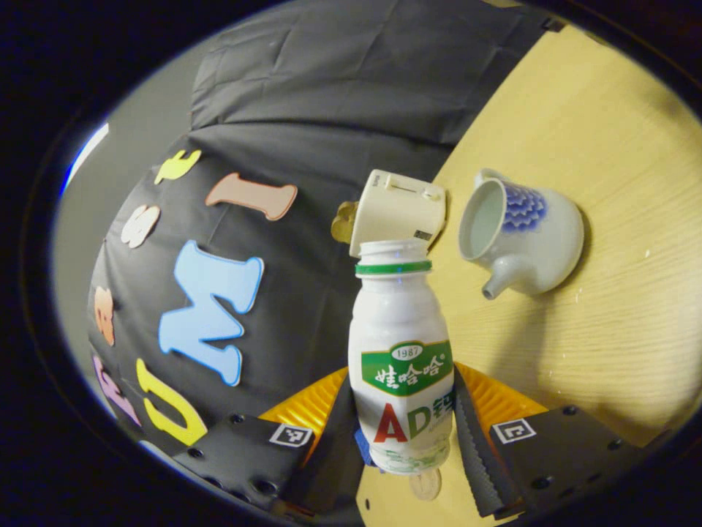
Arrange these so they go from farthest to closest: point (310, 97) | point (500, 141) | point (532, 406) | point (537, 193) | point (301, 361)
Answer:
point (310, 97), point (301, 361), point (500, 141), point (537, 193), point (532, 406)

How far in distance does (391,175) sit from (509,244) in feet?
1.211

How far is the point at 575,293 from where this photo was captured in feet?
0.310

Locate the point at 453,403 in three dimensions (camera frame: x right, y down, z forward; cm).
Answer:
(5.5, 9.4, 10.4)

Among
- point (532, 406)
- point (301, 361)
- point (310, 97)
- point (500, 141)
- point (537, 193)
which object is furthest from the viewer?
point (310, 97)

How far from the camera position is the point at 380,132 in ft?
2.237

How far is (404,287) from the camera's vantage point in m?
0.107

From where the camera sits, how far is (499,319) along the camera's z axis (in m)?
0.173

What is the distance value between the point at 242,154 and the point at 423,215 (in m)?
0.810

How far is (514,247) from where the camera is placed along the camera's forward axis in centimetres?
9.5

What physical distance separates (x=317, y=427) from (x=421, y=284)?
3.62 inches

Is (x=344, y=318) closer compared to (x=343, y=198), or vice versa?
(x=344, y=318)

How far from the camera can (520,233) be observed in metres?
0.092

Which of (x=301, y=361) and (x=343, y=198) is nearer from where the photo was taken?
(x=301, y=361)

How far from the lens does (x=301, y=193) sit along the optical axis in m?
0.712

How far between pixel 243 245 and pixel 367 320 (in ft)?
2.057

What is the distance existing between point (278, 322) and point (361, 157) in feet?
2.155

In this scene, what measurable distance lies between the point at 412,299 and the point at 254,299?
1.844ft

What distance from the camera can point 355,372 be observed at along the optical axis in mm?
111

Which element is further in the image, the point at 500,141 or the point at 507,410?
the point at 500,141

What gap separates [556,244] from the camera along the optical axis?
3.38 inches

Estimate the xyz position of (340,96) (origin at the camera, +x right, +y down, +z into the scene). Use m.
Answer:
(-0.074, -0.632, 0.597)

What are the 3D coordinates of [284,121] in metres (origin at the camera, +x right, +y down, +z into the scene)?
(-0.291, -0.615, 0.732)
